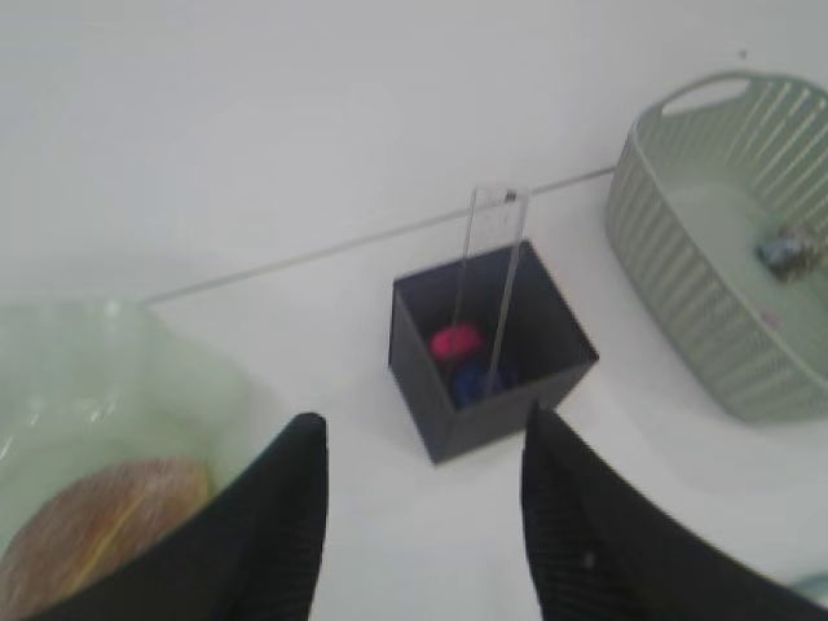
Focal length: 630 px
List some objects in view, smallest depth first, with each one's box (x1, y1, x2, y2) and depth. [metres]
- brown bread loaf: [0, 458, 211, 621], 0.278 m
- black open box: [389, 241, 599, 463], 0.315 m
- blue ball: [452, 358, 516, 408], 0.345 m
- light green bowl: [0, 301, 252, 551], 0.349 m
- green plastic basket: [608, 72, 828, 420], 0.457 m

